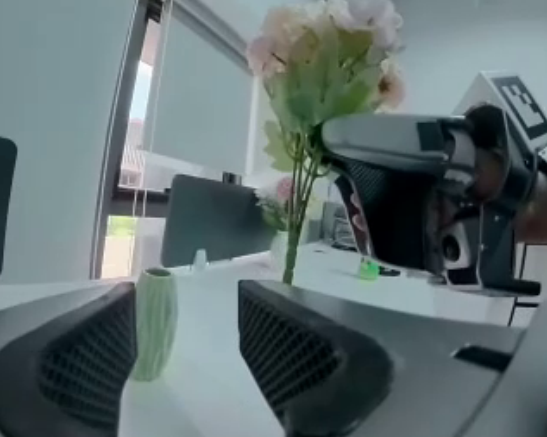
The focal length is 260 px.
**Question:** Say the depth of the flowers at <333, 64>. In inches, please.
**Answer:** 6.4 in

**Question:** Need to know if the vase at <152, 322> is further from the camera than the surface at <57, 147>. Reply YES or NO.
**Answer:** NO

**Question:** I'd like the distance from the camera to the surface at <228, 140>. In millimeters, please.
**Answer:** 1101 mm

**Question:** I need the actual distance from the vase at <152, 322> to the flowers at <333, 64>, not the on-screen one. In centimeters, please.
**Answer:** 27.8 cm

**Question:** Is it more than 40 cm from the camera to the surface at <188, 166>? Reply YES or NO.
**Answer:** YES

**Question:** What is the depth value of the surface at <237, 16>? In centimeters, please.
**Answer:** 88.2 cm

